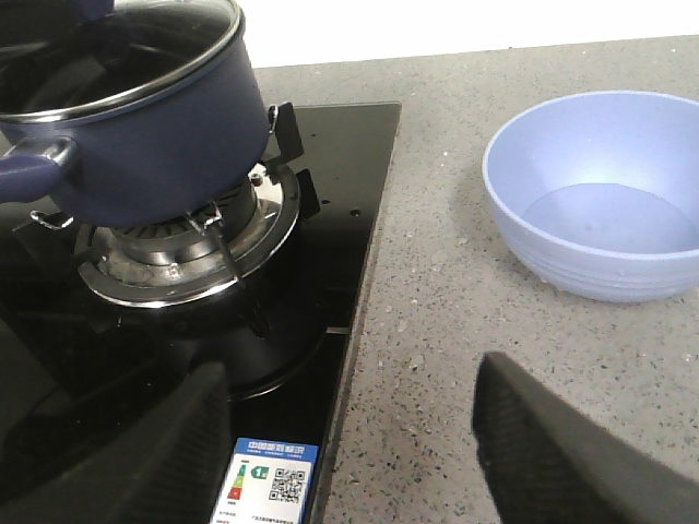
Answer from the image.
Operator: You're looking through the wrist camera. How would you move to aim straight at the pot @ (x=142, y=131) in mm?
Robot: left 111, then up 29
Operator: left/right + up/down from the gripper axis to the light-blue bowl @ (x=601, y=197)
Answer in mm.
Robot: right 175, then down 25
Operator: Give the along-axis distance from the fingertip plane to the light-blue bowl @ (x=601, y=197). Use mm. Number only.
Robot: 261
